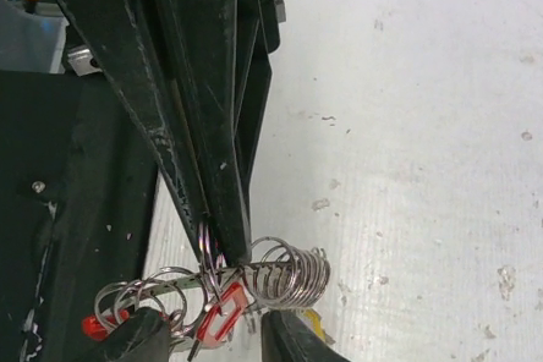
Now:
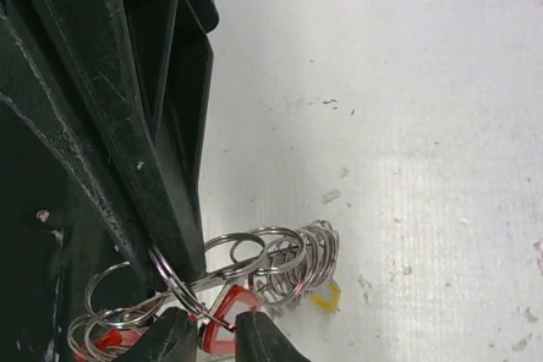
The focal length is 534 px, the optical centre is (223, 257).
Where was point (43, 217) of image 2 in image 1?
[38, 188]
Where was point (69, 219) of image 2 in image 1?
[64, 193]
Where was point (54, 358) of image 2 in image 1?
[32, 328]
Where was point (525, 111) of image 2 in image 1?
[499, 152]
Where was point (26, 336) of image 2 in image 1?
[5, 304]
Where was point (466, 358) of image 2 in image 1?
out of view
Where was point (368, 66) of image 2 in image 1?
[366, 92]
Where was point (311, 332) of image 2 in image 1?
hidden
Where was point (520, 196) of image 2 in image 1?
[489, 225]
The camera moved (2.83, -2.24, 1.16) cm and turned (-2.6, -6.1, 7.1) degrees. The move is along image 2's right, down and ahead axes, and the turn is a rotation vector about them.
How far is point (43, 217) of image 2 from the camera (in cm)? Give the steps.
Same point in image 1: (38, 188)
Lens distortion: small
Corrected for the turn = (38, 188) rotated by (2.6, 6.1, -7.1) degrees = (90, 185)
Parallax in x = 90 - 43 = 47 px
Pixels from centre = 90 - 223 = -133 px
Depth = (focal length × move right - pixels from centre × move ahead) / parallax = (534 × 2.83 - (-133) × 1.16) / 47 = (1511.22 - (-154.28)) / 47 = 1665.5 / 47 = 35.4 cm
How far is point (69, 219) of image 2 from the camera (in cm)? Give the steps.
Same point in image 1: (64, 193)
Lens distortion: small
Corrected for the turn = (64, 193) rotated by (2.6, 6.1, -7.1) degrees = (115, 187)
Parallax in x = 115 - 69 = 46 px
Pixels from centre = 115 - 223 = -108 px
Depth = (focal length × move right - pixels from centre × move ahead) / parallax = (534 × 2.83 - (-108) × 1.16) / 46 = (1511.22 - (-125.28)) / 46 = 1636.5 / 46 = 35.6 cm
